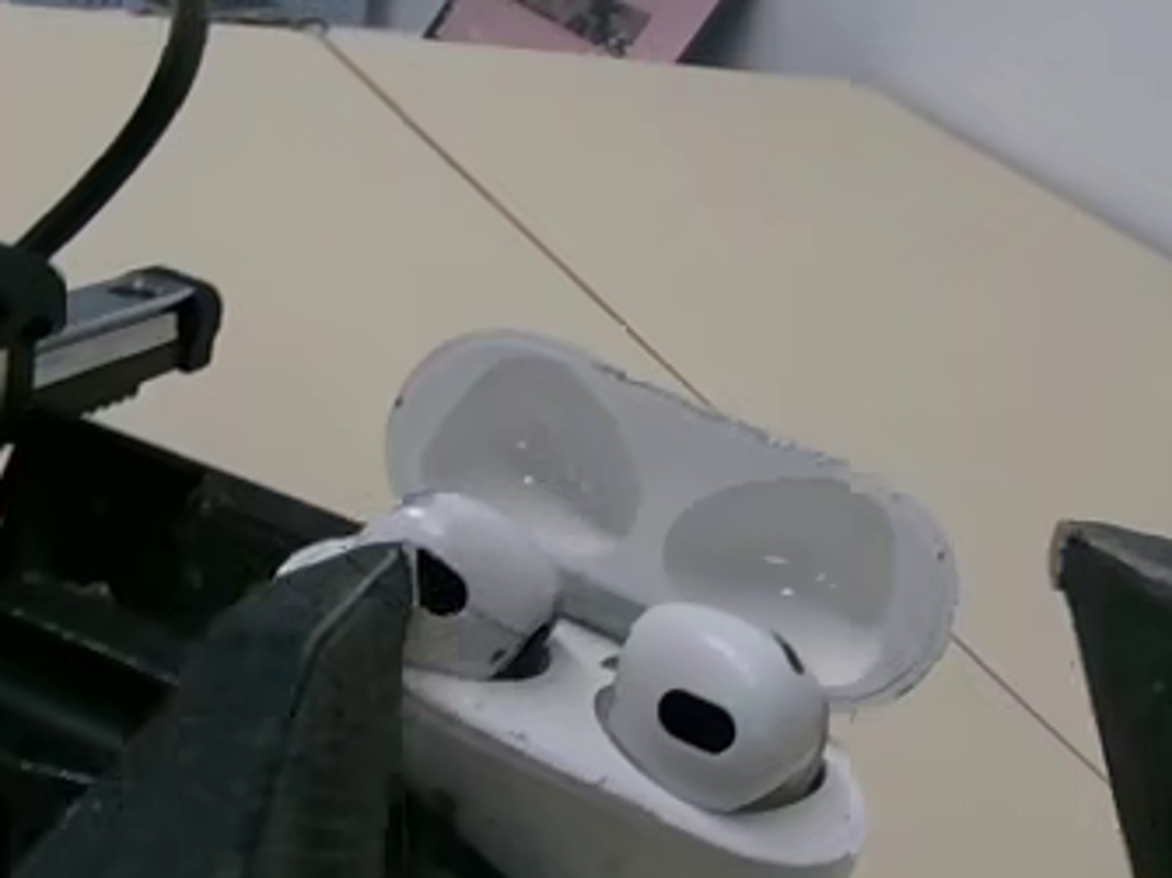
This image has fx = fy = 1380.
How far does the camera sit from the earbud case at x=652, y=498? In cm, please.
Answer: 11.3
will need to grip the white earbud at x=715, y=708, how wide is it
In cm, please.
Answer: 1.7
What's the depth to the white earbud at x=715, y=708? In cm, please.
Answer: 10.1
